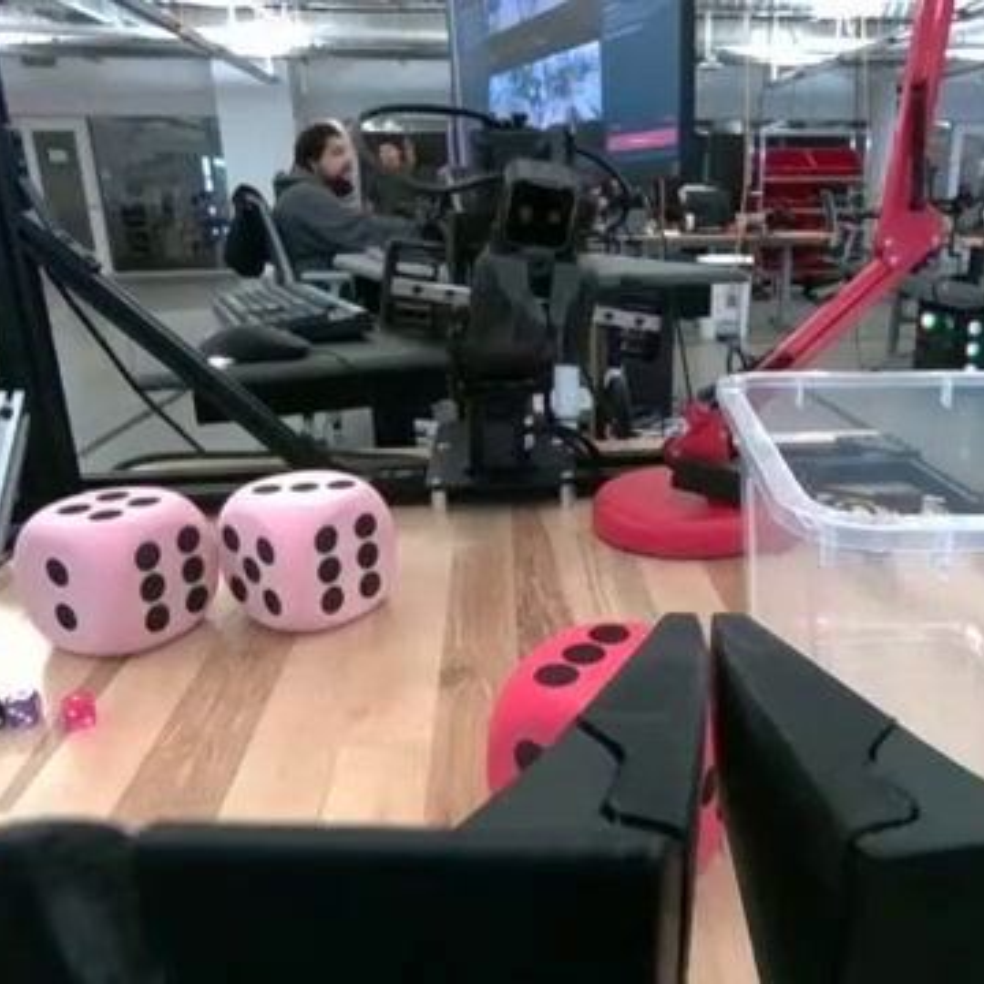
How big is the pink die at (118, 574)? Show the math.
Real span ≈ 9.5 cm
Edges: (98, 493), (137, 652)
Apparent span = sqrt((137 - 98)^2 + (652 - 493)^2) = 164 px
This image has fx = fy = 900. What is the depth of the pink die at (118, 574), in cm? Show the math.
Distance from the camera = focal length * real span / apparent span = 900 * 9.5 / 164 = 52.1 cm
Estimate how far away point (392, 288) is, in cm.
55.4
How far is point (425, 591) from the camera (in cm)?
59.3
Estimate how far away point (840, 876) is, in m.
0.06
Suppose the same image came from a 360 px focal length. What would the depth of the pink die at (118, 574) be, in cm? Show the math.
Distance from the camera = focal length * real span / apparent span = 360 * 9.5 / 164 = 20.9 cm
